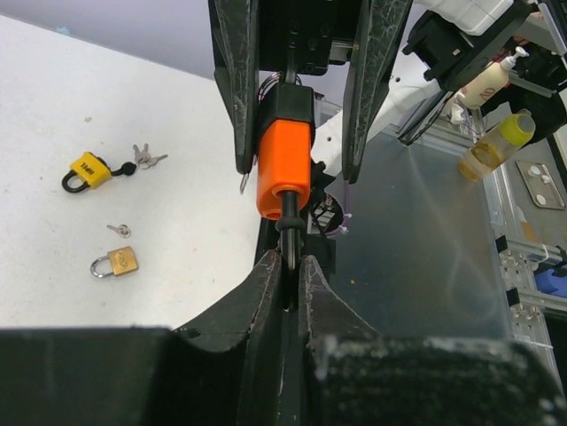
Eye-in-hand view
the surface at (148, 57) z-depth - 79.9 cm
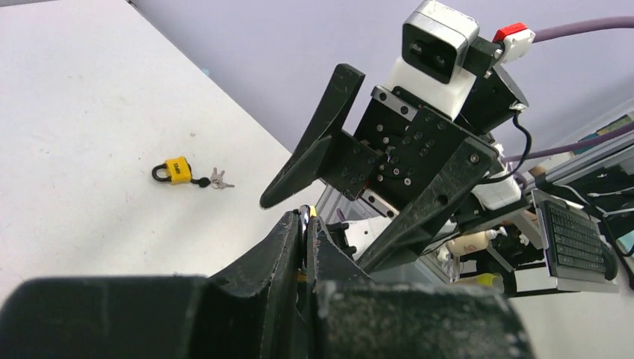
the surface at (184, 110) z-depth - 71.1 cm
